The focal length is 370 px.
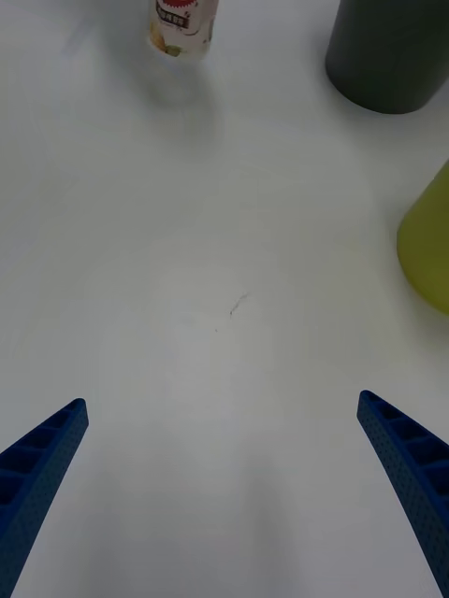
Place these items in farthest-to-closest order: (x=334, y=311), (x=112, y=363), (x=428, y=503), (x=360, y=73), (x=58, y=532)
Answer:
(x=360, y=73) > (x=334, y=311) > (x=112, y=363) > (x=58, y=532) > (x=428, y=503)

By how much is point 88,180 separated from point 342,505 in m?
0.39

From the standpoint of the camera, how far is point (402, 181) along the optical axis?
446 millimetres

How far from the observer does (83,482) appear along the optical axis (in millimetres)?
275

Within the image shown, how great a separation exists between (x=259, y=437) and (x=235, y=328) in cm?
9.8

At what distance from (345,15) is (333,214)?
0.25m

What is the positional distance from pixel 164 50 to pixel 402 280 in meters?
0.35

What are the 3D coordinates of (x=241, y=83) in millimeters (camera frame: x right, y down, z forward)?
(27, -281, 469)

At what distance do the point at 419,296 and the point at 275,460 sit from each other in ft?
0.76

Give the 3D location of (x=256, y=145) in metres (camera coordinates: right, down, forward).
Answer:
(0.043, -0.186, 0.435)

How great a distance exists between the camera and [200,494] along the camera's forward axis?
0.28 m

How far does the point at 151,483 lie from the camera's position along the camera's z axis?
0.28m

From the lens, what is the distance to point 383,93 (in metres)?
0.46

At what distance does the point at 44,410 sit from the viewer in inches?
11.43

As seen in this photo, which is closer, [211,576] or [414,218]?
[211,576]

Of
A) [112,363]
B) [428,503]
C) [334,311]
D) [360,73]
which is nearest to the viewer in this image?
[428,503]

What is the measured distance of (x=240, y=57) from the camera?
487mm

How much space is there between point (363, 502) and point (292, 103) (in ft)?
1.50

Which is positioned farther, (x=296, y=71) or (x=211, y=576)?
(x=296, y=71)

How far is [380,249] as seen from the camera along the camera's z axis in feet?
1.32

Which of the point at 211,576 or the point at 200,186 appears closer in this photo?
the point at 211,576

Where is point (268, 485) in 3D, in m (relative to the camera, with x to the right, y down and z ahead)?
(0.039, 0.147, 0.292)

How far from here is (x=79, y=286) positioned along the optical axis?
0.34 meters
